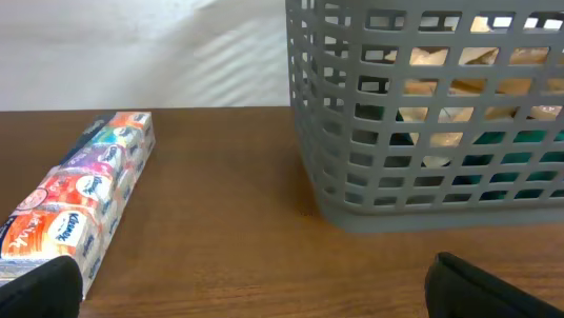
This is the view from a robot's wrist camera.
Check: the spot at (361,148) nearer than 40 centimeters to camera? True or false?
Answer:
True.
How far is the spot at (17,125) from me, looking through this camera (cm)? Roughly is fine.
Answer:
53 centimeters.
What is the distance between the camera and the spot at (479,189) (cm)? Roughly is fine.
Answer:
33 centimeters.
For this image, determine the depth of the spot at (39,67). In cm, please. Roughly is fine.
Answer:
54 centimeters.
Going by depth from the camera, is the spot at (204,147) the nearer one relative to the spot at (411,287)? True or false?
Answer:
False.
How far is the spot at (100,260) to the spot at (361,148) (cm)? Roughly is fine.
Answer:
25 centimeters.
